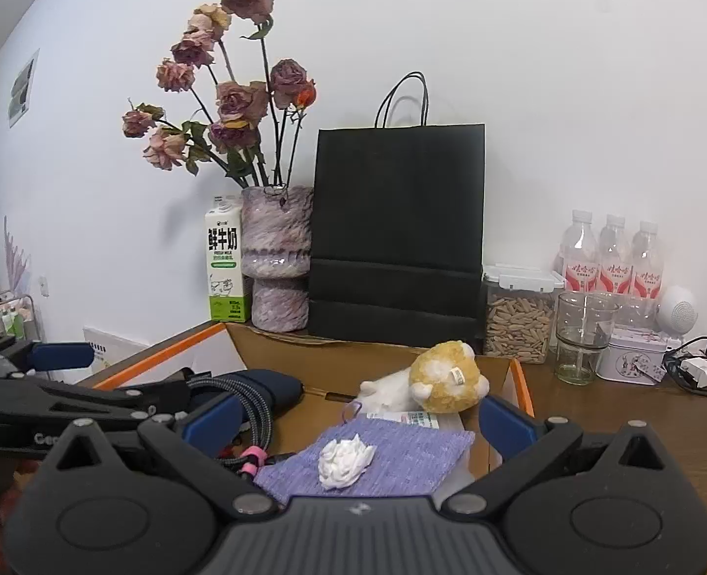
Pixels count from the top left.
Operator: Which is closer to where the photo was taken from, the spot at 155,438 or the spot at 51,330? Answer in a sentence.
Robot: From the camera's viewpoint, the closer of the spot at 155,438 and the spot at 51,330 is the spot at 155,438.
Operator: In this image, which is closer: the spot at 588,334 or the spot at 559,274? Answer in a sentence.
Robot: Between the spot at 588,334 and the spot at 559,274, the one more in the foreground is the spot at 588,334.
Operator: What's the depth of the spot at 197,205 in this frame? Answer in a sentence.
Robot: From where the picture was taken, the spot at 197,205 is about 766 mm away.
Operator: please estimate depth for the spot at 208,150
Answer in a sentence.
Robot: In this image, the depth of the spot at 208,150 is roughly 557 mm.
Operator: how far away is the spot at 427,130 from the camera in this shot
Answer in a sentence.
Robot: Measured from the camera, the spot at 427,130 is 467 mm away.
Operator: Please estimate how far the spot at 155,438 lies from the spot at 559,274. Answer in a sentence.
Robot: The straight-line distance between the spot at 155,438 and the spot at 559,274 is 552 mm.
